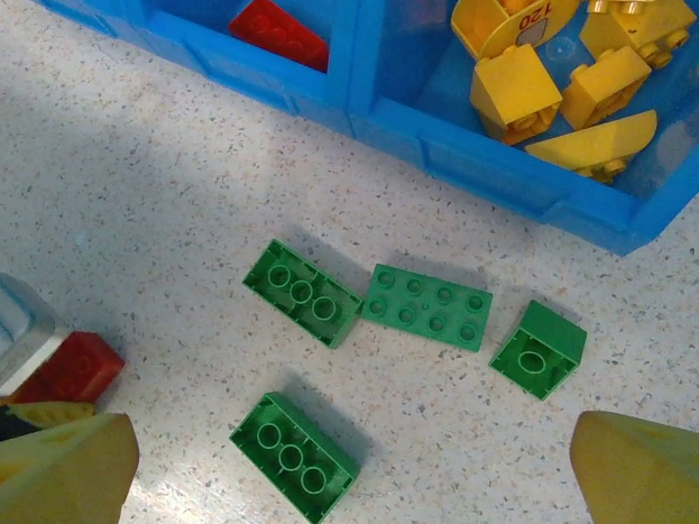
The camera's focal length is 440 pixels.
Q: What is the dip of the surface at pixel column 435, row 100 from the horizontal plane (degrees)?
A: 2°.
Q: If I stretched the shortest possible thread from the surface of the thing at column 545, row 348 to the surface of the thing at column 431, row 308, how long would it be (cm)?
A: 1.0 cm.
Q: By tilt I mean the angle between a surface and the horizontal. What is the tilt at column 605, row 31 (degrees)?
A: 89°.
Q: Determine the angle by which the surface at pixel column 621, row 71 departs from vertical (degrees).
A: 86°.
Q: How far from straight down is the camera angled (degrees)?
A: 17°.
